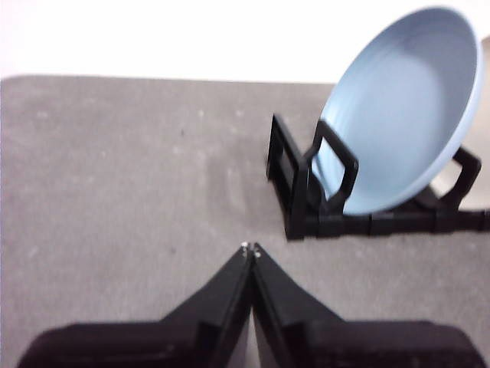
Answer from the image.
If the gripper were to line up with the blue plate near (410, 115), would it shift left or right?
[a] right [b] left
[a] right
The black plate rack near (306, 192), left of the hand or right of it?
[a] right [b] left
[a] right
How far does the hand have to reach forward to get level with the black plate rack near (306, 192)?
[a] 165 millimetres [b] 986 millimetres [c] 544 millimetres [d] 300 millimetres
[a] 165 millimetres
Distance from the jaw tips to the blue plate near (410, 115) along the approach axis?
[a] 212 millimetres [b] 359 millimetres
[a] 212 millimetres
